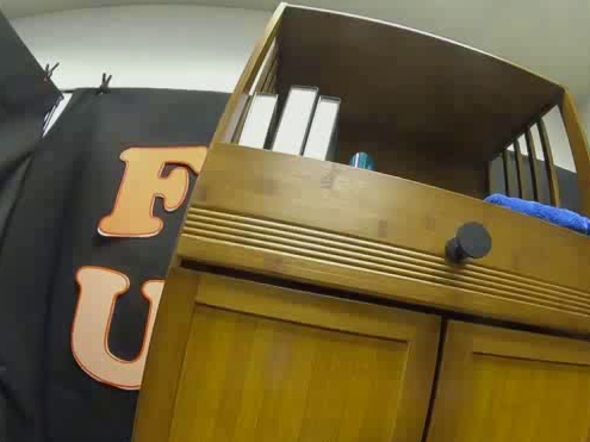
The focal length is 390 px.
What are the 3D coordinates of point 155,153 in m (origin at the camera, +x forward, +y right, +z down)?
(0.974, -0.373, -0.219)

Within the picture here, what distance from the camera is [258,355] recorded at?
0.313m

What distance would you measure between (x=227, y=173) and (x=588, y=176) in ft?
1.832

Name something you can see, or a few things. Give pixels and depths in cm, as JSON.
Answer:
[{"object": "round dark knob", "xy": [467, 242], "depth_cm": 34.6}, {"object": "shoe cabinet", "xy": [373, 323], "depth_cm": 33.2}, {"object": "folded blue cloth", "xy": [540, 211], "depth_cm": 44.2}]

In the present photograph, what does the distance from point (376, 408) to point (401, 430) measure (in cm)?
3.8

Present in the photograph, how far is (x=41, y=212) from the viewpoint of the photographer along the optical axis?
86.2 cm

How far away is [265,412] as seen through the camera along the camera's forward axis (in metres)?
0.292

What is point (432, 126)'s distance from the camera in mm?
804

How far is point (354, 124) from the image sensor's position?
854 millimetres

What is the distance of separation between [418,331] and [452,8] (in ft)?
7.061

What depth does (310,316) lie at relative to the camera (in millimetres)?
329

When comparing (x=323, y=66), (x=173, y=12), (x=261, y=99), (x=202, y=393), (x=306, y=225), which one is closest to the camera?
(x=202, y=393)

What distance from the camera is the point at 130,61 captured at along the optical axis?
1.346 meters

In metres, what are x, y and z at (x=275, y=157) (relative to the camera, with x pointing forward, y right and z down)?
(0.405, -0.020, -0.078)

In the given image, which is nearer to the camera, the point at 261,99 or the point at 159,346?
the point at 159,346

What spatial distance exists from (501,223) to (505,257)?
1.93 inches

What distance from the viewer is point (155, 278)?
0.831 m
